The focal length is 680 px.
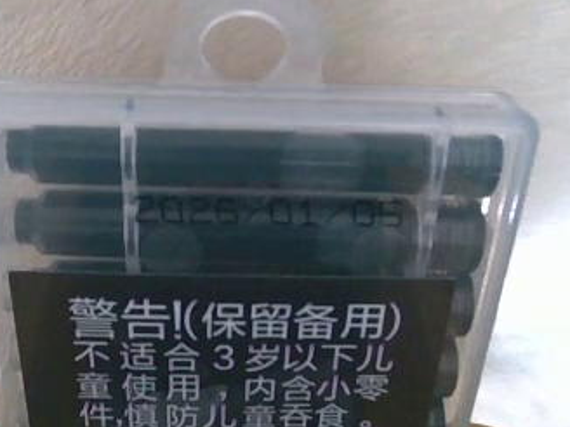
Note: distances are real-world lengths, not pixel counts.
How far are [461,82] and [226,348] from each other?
0.045m

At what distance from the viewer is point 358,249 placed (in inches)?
2.70

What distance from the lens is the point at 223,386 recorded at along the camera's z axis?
7.3 cm

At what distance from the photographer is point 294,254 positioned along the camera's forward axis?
6.8 centimetres

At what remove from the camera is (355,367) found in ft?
0.241

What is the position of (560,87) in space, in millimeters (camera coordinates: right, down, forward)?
(35, -16, 89)

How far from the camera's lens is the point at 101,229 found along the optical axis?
0.215 feet

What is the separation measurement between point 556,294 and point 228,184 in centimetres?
5.9

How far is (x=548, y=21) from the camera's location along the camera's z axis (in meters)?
0.086

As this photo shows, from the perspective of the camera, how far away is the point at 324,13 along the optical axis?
8.3 centimetres

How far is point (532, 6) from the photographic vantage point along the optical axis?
0.279ft

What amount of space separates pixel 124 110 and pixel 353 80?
3.4 cm

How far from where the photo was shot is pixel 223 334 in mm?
70

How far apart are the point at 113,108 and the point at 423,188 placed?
1.20 inches

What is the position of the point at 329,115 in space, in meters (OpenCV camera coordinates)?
(0.004, -0.009, 0.065)

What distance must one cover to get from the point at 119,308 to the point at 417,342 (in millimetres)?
32

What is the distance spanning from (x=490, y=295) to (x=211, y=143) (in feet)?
0.111

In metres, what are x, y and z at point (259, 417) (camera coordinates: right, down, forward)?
(-0.003, 0.023, 0.075)
